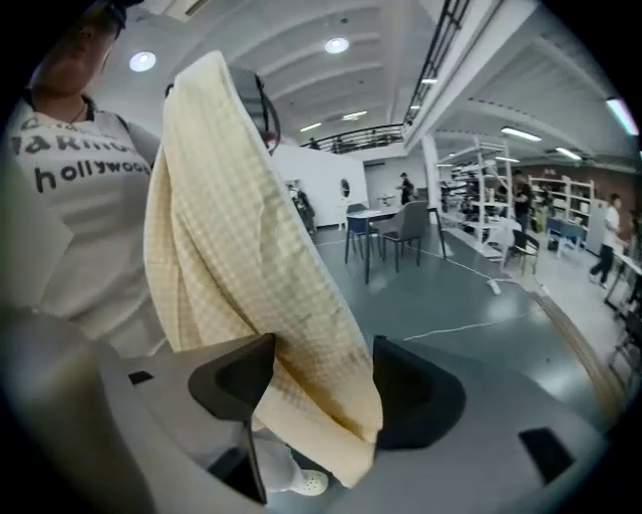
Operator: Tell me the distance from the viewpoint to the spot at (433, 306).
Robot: Estimated at 1101 millimeters.
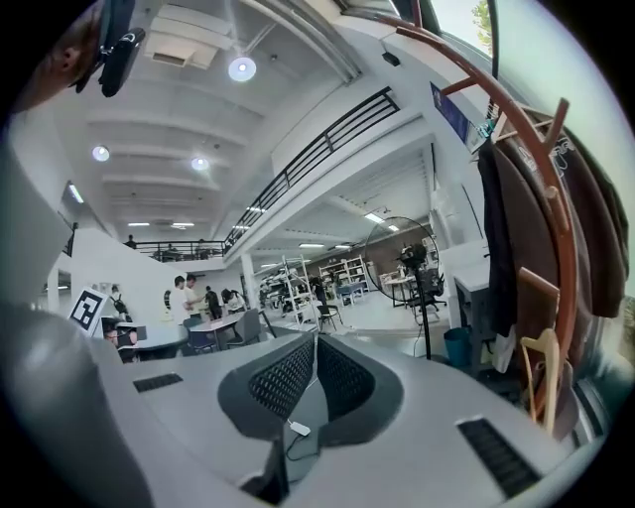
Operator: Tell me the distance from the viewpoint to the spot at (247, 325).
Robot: Estimated at 1766 millimeters.
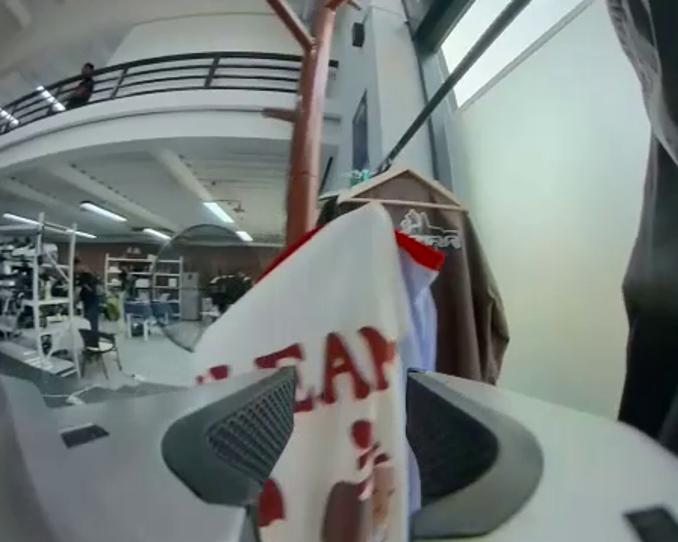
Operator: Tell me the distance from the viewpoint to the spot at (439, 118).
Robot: Estimated at 909 millimeters.
